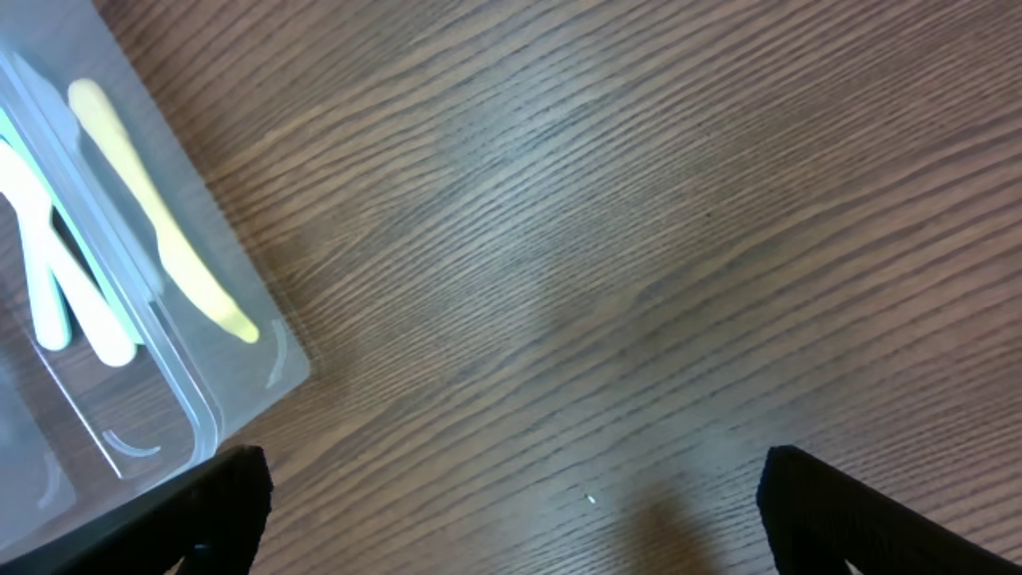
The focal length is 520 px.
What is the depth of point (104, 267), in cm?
30.0
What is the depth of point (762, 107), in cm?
23.9
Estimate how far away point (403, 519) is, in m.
0.299
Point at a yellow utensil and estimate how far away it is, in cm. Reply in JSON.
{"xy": [186, 269], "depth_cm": 28.7}
